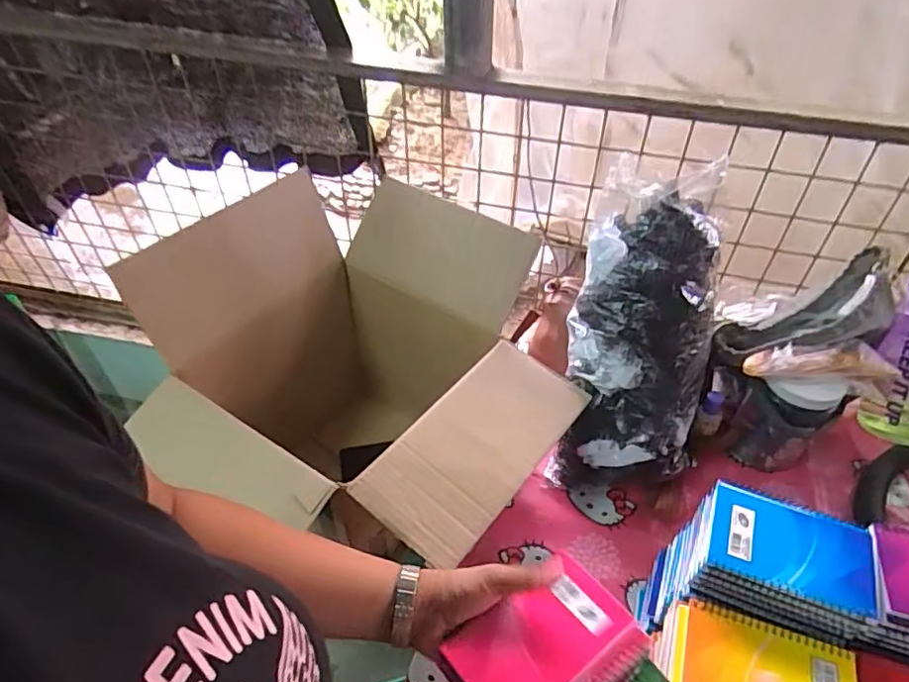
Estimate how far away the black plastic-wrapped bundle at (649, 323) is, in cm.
72.2
